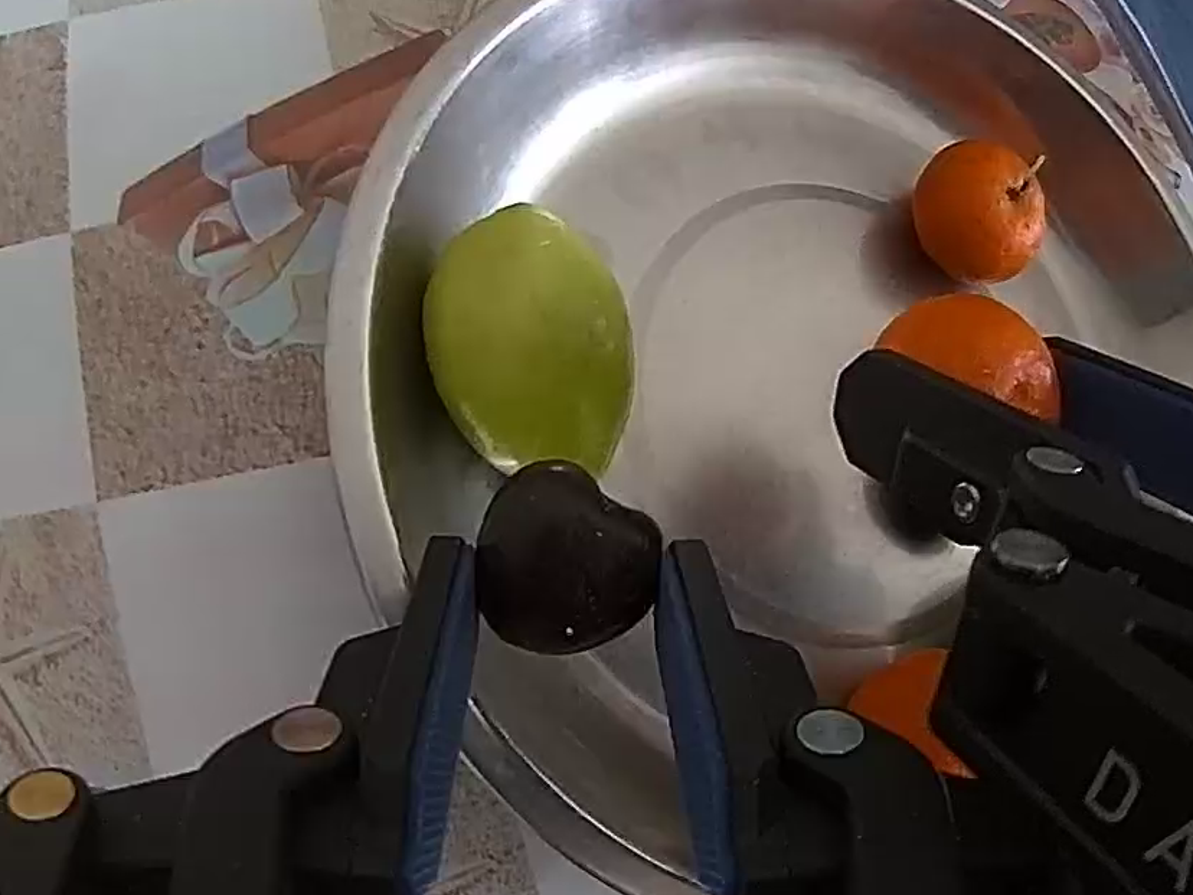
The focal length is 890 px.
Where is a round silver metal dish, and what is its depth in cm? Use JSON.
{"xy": [728, 104], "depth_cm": 21.8}
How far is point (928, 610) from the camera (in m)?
0.183
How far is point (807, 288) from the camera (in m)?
0.207
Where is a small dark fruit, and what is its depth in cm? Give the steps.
Position in the image: (568, 565)
Opposite edges: (487, 511), (635, 623)
Size in pixels = sqrt((635 - 487)^2 + (623 - 511)^2) = 186 px
Actual size ≈ 2.6 cm
Depth = focal length * actual size / size in pixels = 890 * 2.6 / 186 = 12.4 cm
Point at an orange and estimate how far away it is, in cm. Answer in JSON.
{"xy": [976, 202], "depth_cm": 19.6}
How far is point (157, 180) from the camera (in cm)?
18.4
